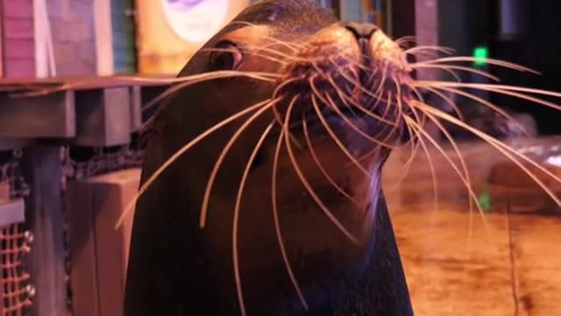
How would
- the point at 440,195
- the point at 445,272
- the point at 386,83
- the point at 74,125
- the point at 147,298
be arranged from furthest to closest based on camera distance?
the point at 440,195 > the point at 445,272 > the point at 74,125 > the point at 147,298 > the point at 386,83

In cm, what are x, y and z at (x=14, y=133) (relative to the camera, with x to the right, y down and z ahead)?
(-59, -5, 209)

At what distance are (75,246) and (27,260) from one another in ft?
0.47

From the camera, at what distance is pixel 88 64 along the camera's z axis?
3461mm

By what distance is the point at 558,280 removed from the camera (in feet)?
10.9

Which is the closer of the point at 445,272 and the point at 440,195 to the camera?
the point at 445,272

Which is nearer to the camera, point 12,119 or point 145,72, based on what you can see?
point 12,119

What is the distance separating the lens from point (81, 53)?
341cm

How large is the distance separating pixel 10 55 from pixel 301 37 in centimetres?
209

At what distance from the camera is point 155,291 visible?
121 centimetres

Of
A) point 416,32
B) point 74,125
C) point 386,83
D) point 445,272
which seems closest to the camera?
point 386,83

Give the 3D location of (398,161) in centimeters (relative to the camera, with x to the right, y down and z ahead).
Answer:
(32, 1, 256)

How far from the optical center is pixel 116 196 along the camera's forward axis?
2328mm

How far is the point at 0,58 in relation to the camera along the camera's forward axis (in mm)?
2941

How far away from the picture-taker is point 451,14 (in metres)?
8.95

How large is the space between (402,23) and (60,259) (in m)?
5.54

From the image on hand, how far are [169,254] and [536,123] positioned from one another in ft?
24.7

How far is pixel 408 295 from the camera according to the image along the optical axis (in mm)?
1302

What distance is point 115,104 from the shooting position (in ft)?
6.91

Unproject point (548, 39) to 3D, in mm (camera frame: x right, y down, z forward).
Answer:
(2960, -1313, 10344)

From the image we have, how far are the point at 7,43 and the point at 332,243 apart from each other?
2153 mm

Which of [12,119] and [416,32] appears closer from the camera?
[12,119]

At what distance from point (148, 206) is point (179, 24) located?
2.64 m
